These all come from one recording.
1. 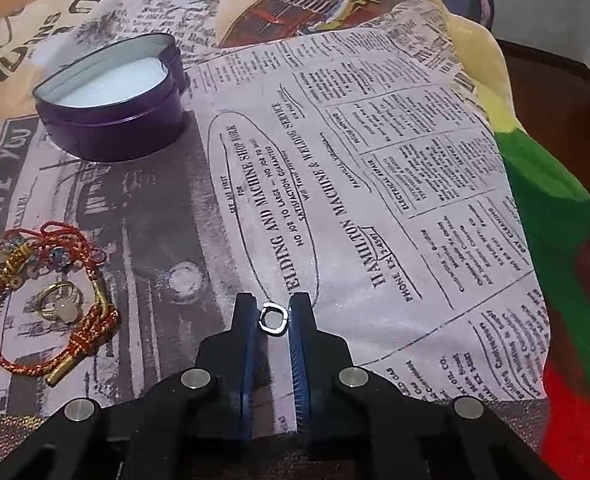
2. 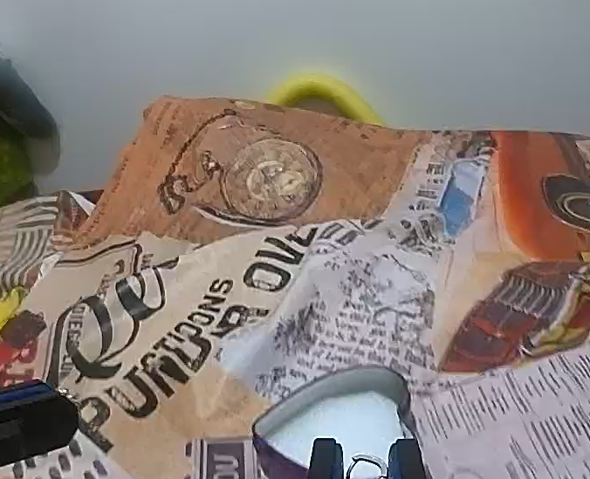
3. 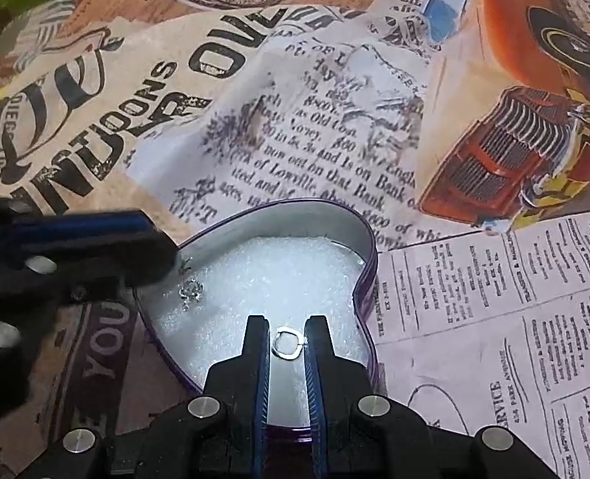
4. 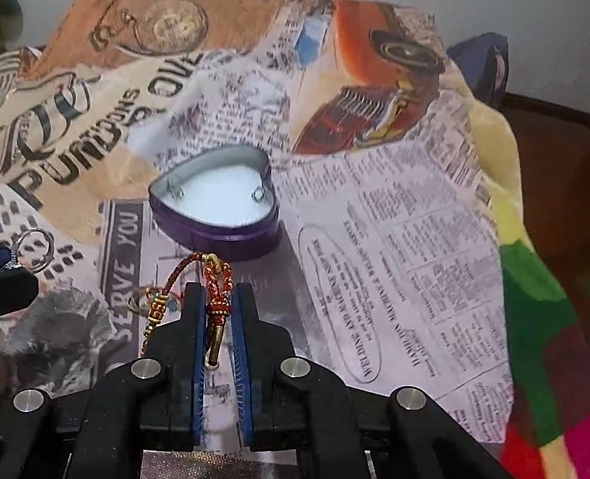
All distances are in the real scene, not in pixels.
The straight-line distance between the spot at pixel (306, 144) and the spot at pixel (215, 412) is 0.262 metres.
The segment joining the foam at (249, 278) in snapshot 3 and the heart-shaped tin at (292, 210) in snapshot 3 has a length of 0.035 metres.
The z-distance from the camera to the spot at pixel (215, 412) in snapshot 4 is 0.180 metres.
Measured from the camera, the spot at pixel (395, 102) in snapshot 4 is 0.420 metres away.
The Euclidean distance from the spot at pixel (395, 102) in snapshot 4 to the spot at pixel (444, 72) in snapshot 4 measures 0.230 metres.
